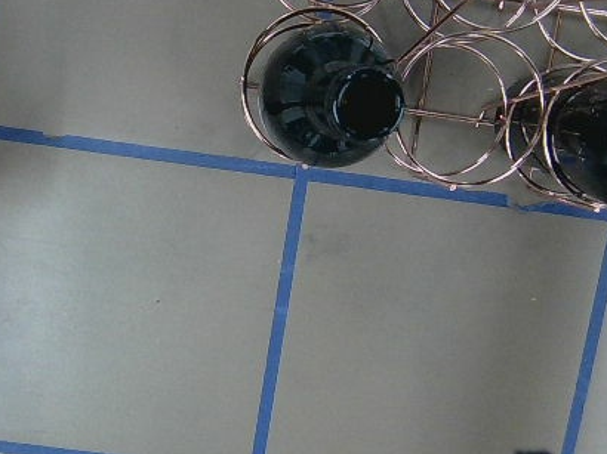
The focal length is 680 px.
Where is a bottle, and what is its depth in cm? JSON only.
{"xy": [330, 92], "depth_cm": 25.0}
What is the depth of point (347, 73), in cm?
24.4
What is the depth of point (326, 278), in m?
0.512
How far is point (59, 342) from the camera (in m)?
0.515
